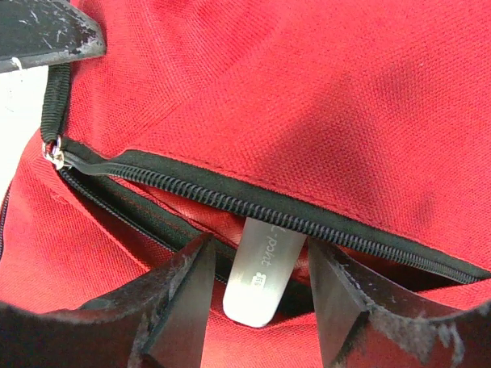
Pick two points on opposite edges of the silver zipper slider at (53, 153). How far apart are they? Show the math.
Actual size: about 1.2 cm
Endpoints: (51, 141), (56, 169)
Size in the image = sqrt((56 - 51)^2 + (169 - 141)^2) = 28 px
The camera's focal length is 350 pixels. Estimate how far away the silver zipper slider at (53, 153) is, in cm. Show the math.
Depth = focal length * actual size / size in the image = 350 * 1.2 / 28 = 15.0 cm
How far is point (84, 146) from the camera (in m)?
0.140
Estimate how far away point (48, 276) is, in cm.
16.8
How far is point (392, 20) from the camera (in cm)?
10.3
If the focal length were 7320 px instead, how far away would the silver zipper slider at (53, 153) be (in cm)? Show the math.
Depth = focal length * actual size / size in the image = 7320 * 1.2 / 28 = 313.7 cm
